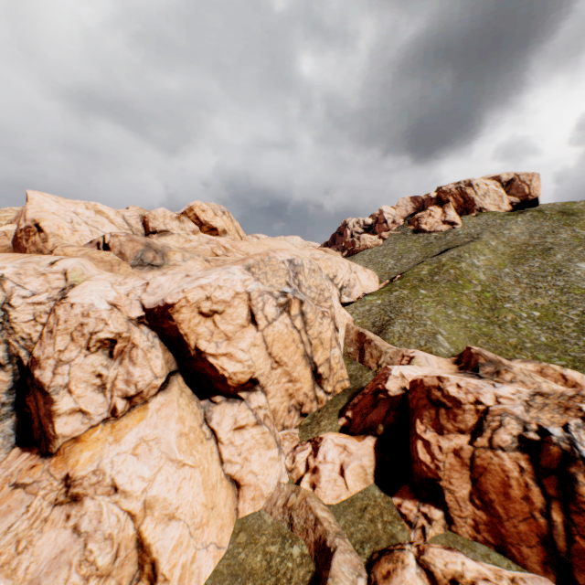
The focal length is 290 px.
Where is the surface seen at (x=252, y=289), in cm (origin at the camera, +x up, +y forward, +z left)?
(27, 2484, 338)

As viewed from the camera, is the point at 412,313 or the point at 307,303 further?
the point at 412,313

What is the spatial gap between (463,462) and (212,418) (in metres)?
16.5

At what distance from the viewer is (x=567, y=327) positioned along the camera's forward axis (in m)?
36.1

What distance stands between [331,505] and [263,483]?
460 cm

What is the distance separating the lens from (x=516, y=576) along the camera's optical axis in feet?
43.7

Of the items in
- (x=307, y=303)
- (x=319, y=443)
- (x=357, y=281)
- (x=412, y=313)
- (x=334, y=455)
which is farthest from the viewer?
(x=357, y=281)

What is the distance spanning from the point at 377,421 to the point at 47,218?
38.5m

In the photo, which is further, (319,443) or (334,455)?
(319,443)

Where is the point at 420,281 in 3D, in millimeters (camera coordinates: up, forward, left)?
(1956, 50062, -21981)

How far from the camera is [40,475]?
1602 cm

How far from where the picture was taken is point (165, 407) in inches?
793

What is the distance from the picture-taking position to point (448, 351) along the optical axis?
33.5m

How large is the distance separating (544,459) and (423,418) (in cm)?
647

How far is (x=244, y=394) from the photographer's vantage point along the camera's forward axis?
22.7m

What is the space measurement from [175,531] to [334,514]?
357 inches

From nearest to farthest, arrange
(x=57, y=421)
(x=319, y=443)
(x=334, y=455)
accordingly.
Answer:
(x=57, y=421), (x=334, y=455), (x=319, y=443)

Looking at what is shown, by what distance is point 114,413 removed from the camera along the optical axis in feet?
62.4

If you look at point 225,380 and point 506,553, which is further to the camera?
point 225,380

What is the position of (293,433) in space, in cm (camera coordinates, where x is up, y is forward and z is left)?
(-1219, 2525, -12)

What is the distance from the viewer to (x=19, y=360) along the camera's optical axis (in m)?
21.6

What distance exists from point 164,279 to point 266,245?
72.4 feet

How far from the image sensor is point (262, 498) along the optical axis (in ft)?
63.4
